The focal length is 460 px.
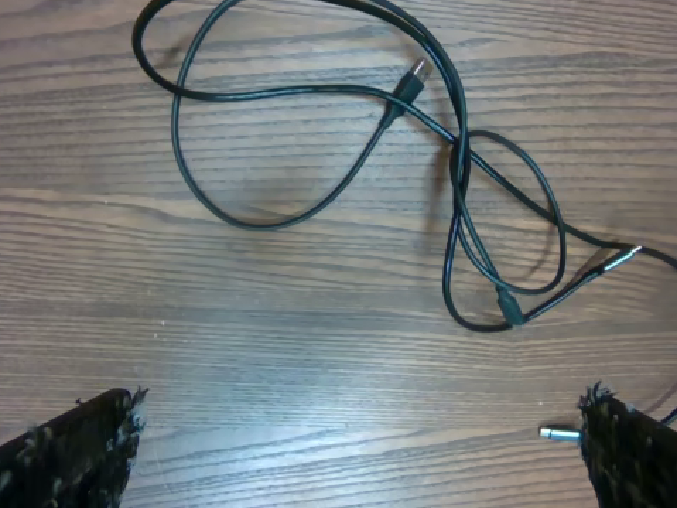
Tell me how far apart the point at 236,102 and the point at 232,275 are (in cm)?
11.4

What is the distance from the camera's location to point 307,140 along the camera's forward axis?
305 mm

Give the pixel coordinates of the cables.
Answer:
[460,147]

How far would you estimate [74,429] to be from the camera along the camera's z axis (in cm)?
7.8

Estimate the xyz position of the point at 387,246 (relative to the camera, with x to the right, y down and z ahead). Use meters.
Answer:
(0.035, -0.005, 0.320)

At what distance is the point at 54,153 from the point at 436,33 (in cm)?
25.7

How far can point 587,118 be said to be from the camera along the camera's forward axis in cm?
31.1

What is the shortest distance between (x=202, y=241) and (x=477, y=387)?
8.91 inches

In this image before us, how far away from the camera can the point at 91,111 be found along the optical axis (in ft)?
0.97

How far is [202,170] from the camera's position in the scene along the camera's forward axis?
30.5 cm

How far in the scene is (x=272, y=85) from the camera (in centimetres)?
29.8

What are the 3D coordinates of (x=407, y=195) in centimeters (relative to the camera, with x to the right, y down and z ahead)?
(4.8, -4.0, 31.5)

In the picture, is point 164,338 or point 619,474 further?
point 164,338

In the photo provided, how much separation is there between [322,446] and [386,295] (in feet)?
0.41

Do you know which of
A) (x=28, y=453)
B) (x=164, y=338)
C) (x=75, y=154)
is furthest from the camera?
(x=164, y=338)

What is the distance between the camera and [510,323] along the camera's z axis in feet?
1.07

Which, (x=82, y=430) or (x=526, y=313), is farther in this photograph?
(x=526, y=313)

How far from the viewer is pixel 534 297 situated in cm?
33.2
